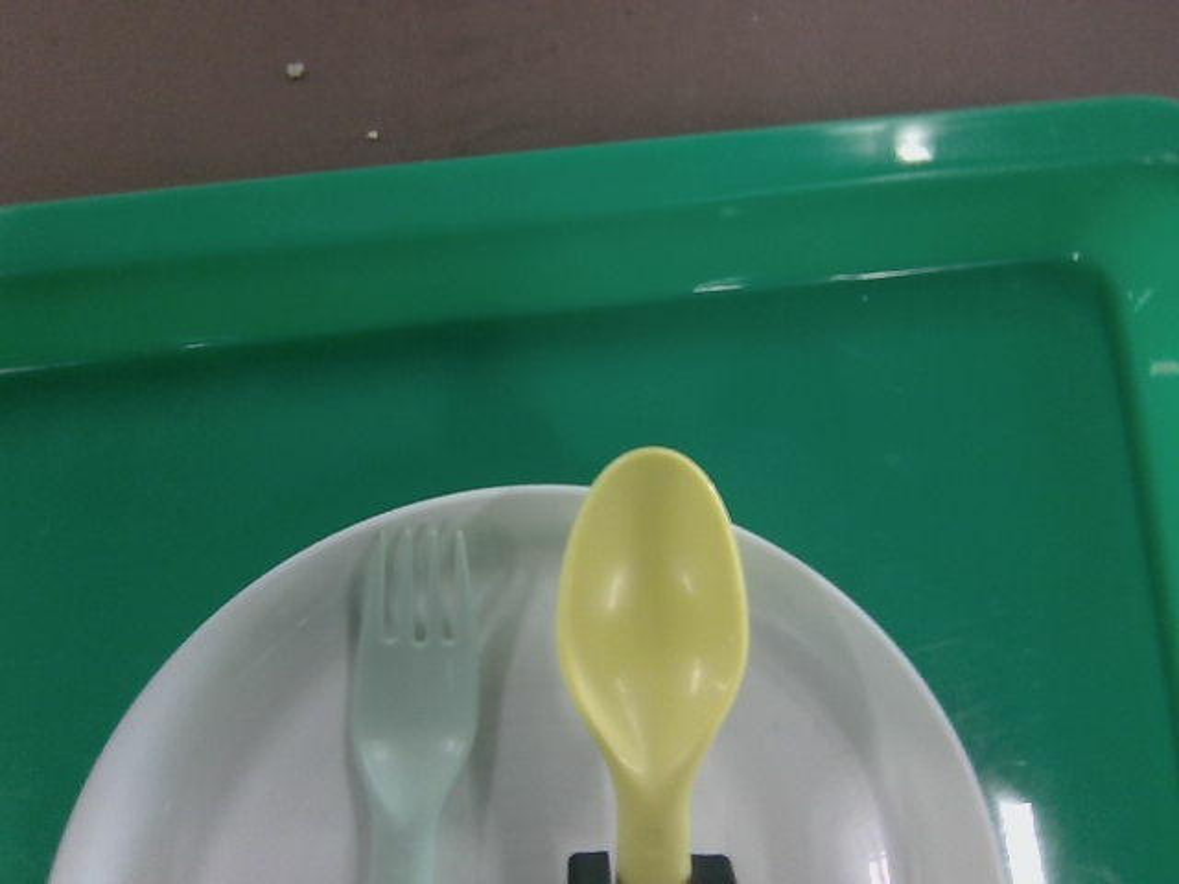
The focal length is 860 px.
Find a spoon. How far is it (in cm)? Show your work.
Location: (653, 617)
Endpoints: (560, 665), (745, 665)
Size in the image = 745 − 560 = 185 px
Real size ≈ 3.3 cm
Distance = focal length × real size / size in the image = 860 × 3.3 / 185 = 15.3 cm
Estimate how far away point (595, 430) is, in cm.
19.2
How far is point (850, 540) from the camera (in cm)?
19.3
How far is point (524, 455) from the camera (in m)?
0.190
